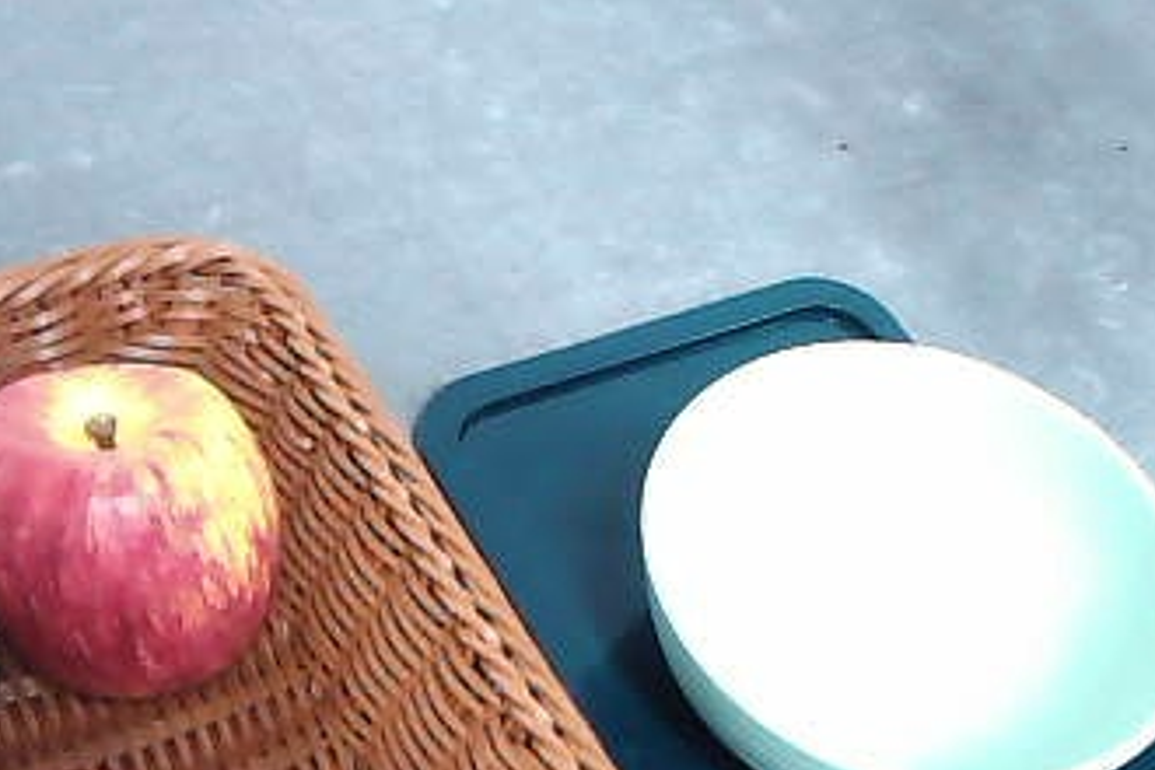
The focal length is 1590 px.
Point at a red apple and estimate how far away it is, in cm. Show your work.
Pixel: (106, 484)
Edge pixels: (115, 365), (115, 694)
Span in pixels = 694 - 365 = 329 px
Real span ≈ 7.5 cm
Distance from the camera = focal length * real span / span in pixels = 1590 * 7.5 / 329 = 36.2 cm
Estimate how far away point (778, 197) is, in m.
0.551
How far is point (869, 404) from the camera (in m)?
0.436
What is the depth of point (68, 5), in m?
0.557
